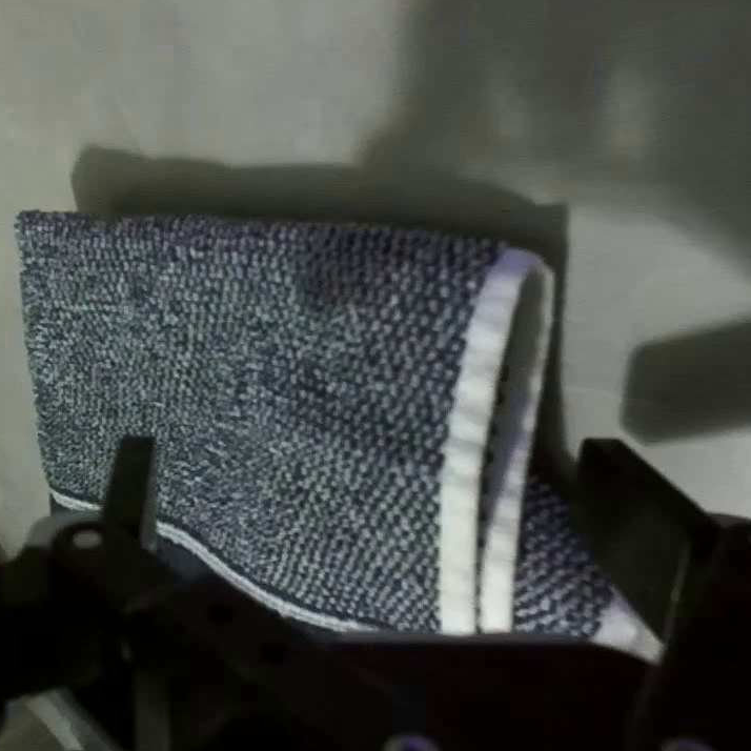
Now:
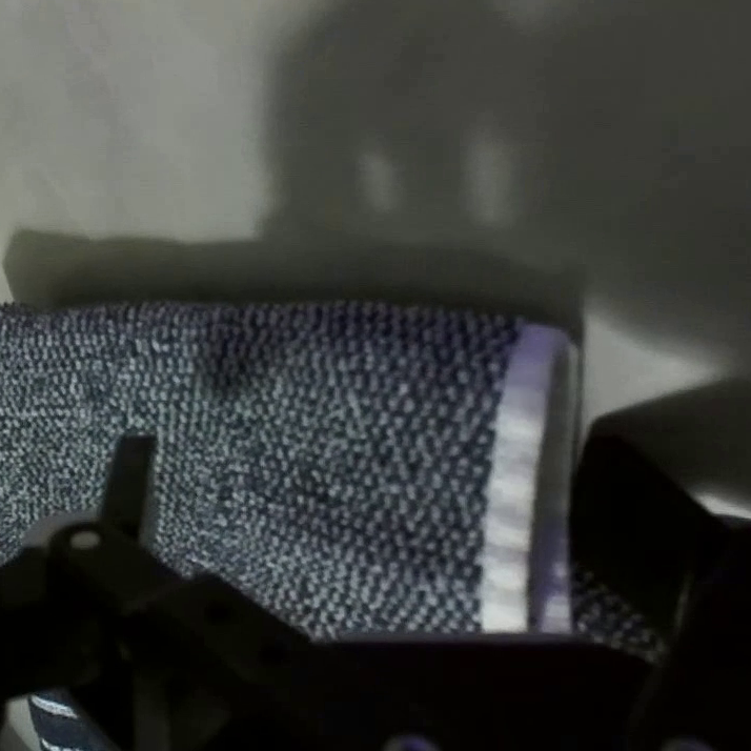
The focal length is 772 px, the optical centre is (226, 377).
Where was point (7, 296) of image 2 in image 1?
[72, 205]
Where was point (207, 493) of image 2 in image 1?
[226, 388]
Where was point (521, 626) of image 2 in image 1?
[472, 510]
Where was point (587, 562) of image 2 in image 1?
[544, 465]
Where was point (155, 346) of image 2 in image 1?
[192, 253]
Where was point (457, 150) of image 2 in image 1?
[473, 90]
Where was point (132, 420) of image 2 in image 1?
[167, 317]
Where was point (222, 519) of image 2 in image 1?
[237, 410]
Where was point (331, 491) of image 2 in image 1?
[328, 387]
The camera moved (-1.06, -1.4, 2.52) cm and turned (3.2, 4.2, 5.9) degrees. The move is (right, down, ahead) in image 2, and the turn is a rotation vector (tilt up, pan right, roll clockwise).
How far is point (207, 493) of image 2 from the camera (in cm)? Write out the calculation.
In image 1: (226, 388)
Lens distortion: small
Corrected for the turn = (226, 388) rotated by (-3.2, -4.2, -5.9) degrees = (173, 434)
Shift in y = 434 - 493 = -59 px
Pixels from centre = 434 - 377 = 57 px
Depth = (focal length * move down - pixels from centre * move ahead) / shift = (772 * (-1.4) - 57 * 2.52) / (-59) = (-1080.8 - 143.64) / (-59) = -1224.44 / (-59) = 20.8 cm
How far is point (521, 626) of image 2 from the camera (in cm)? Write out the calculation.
In image 1: (472, 510)
Lens distortion: small
Corrected for the turn = (472, 510) rotated by (-3.2, -4.2, -5.9) degrees = (428, 529)
Shift in y = 529 - 626 = -97 px
Pixels from centre = 529 - 377 = 152 px
Depth = (focal length * move down - pixels from centre * move ahead) / shift = (772 * (-1.4) - 152 * 2.52) / (-97) = (-1080.8 - 383.04) / (-97) = -1463.84 / (-97) = 15.1 cm
